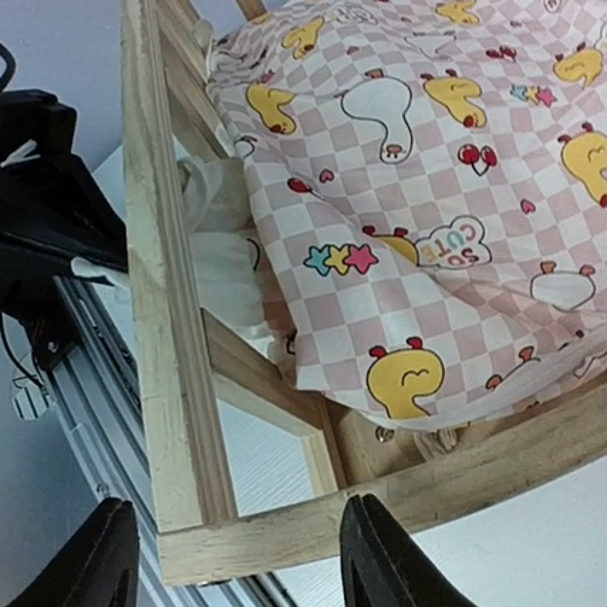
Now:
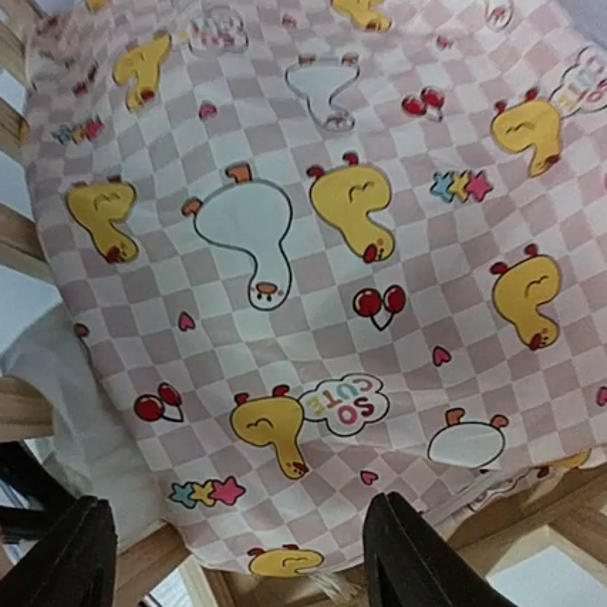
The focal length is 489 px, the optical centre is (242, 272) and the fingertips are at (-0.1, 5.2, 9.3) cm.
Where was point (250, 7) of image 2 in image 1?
[378, 9]
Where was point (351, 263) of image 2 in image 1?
[455, 128]
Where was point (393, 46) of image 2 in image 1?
[479, 27]
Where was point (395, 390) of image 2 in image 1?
[495, 238]
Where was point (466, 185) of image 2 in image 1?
[537, 94]
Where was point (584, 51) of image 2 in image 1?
out of view
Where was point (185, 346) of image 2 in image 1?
[323, 192]
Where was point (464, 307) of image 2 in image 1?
[541, 168]
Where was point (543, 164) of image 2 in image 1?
[591, 80]
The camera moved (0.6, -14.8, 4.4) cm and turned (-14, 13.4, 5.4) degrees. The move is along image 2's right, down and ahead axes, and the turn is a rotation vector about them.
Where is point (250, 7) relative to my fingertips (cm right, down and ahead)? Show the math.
In image 1: (378, 9)
Lens distortion: too large to triangulate
Depth ≈ 25.0 cm
Right of the camera ≈ 0.5 cm
Down from the camera ≈ -15.0 cm
Offset = (right, down, depth) − fingertips = (0.5, -15.0, 25.0) − (-0.1, 5.2, 9.3) = (0.6, -20.2, 15.7) cm
Would closing now pinch that exact spot? no
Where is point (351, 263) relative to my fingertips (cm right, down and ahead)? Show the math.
In image 1: (455, 128)
Lens distortion: large, but it mostly cancels out here
With the camera's turn undone = (455, 128) rotated by (14, -13.4, -5.4) degrees = (324, -15)
Parallax in y = -15 − 263 = -278 px
Pixels from centre = -15 − 272 = -287 px
Depth = (focal length × move down − pixels from centre × move ahead) / parallax = (489 × (-14.8) − (-287) × 4.4) / (-278) = (-7237.2 − (-1262.8)) / (-278) = -5974.4 / (-278) = 21.5 cm
Right of the camera = (x − centre x) × depth / focal length = (351 − 242) × 21.5 / 489 = 4.8 cm
Down from the camera = (y − centre y) × depth / focal length = (263 − 272) × 21.5 / 489 = -0.4 cm
Offset = (right, down, depth) − fingertips = (4.8, -0.4, 21.5) − (-0.1, 5.2, 9.3) = (4.9, -5.6, 12.2) cm
Would closing now pinch that exact spot? no
